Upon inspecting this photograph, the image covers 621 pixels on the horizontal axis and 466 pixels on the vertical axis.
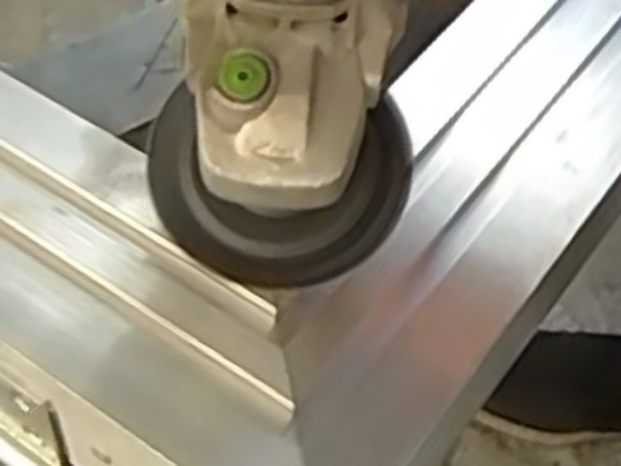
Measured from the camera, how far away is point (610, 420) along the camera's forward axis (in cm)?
85.1

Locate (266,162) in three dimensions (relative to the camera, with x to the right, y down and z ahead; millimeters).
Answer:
(-14, -22, 328)

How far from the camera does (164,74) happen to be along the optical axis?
55.2cm

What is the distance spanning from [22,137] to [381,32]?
176mm

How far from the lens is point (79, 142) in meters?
0.423

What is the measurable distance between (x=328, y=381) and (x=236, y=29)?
12.1cm

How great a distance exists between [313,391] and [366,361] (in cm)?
2.2

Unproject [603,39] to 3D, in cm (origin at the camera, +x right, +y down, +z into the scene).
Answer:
(12.9, -8.5, 47.5)

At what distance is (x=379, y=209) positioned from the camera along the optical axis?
1.241 ft

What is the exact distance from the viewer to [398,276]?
15.15 inches

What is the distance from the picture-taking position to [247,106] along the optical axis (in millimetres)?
320

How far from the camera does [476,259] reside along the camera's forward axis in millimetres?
388

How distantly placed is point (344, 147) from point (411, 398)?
8.8 centimetres

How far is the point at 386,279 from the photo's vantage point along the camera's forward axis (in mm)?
383

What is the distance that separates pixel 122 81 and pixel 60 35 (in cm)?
72.4

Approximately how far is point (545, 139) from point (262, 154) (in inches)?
6.01

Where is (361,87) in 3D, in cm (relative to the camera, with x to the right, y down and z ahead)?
(1.6, -4.6, 33.3)

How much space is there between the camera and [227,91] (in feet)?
1.044
